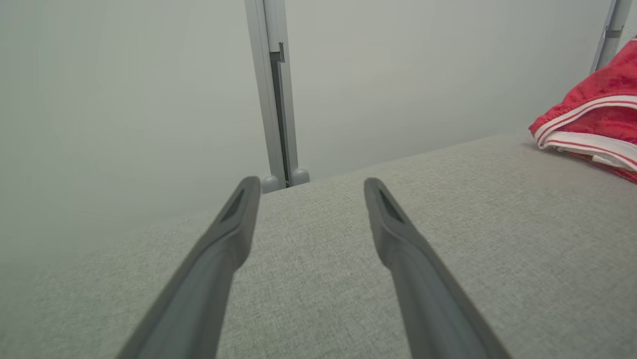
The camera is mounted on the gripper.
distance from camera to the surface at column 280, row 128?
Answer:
Estimated at 57.3 centimetres.
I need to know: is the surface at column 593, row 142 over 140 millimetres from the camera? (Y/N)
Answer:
Y.
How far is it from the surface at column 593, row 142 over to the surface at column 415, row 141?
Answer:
Approximately 42.1 centimetres.
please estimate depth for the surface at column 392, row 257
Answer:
7.8 centimetres from the camera.
